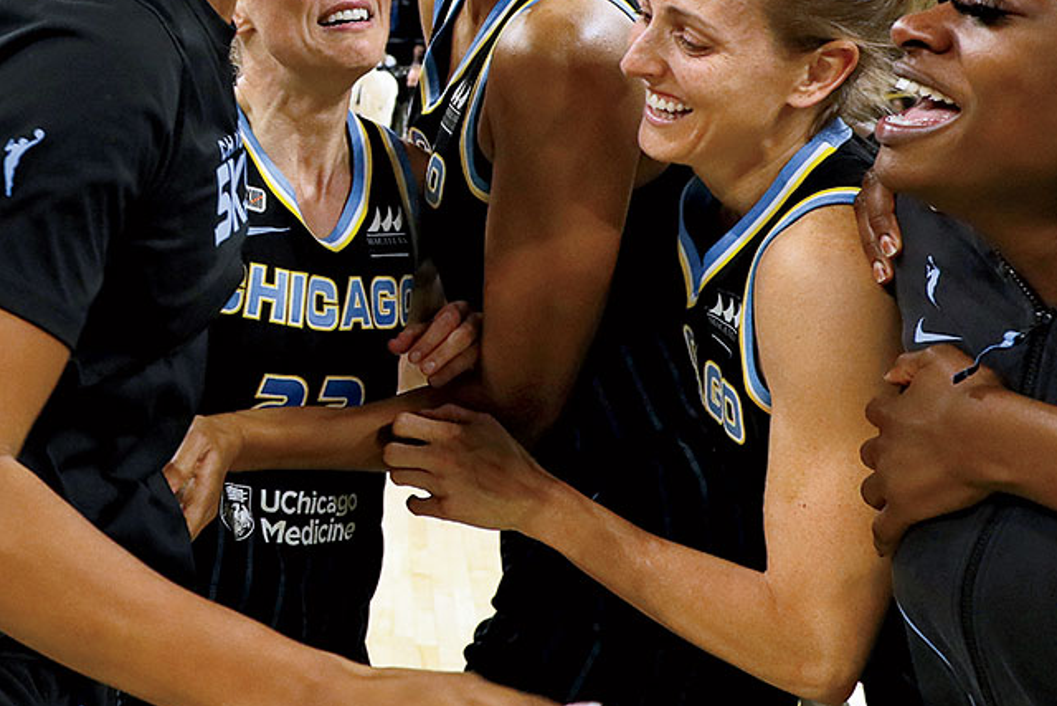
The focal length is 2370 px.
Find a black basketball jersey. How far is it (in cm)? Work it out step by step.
Pixel: (309, 359)
Endpoints: (284, 632), (349, 116)
Apparent size = sqrt((349 - 284)^2 + (632 - 116)^2) = 520 px
Real size ≈ 48.0 cm
Distance from the camera = focal length * real size / apparent size = 2370 * 48.0 / 520 = 218.8 cm
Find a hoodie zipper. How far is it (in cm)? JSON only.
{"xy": [985, 534], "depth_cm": 160.0}
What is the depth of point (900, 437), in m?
1.653
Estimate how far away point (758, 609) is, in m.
1.838
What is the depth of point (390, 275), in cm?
223.0
